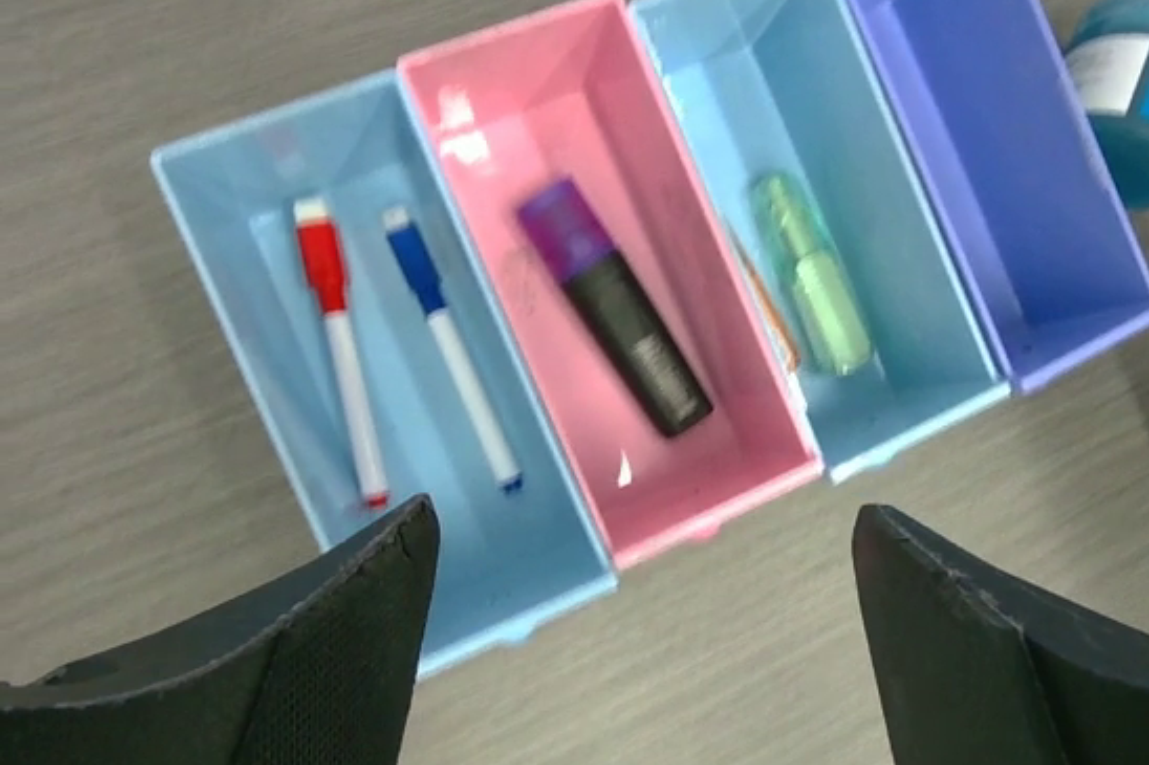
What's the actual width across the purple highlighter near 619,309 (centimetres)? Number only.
2.5
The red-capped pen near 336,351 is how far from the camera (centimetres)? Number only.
29.4
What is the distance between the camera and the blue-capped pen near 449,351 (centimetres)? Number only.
30.0
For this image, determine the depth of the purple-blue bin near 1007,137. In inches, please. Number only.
13.2
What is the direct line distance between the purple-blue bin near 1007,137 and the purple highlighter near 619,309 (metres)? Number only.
0.175
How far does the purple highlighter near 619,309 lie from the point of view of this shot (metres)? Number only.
0.310
